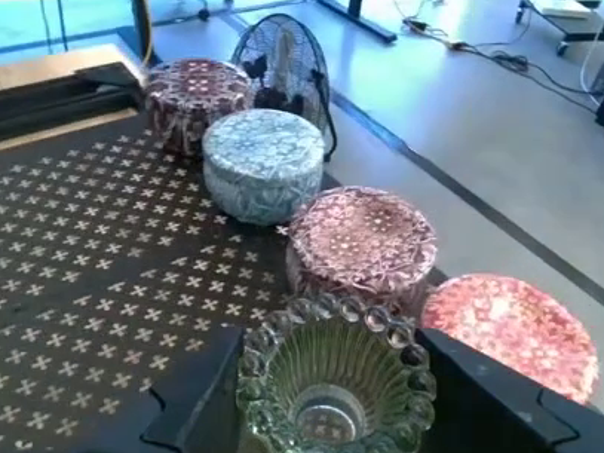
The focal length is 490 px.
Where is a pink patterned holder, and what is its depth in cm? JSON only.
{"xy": [362, 248], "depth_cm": 19.4}
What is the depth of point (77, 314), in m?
0.210
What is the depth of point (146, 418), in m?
0.066
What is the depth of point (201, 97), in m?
0.267
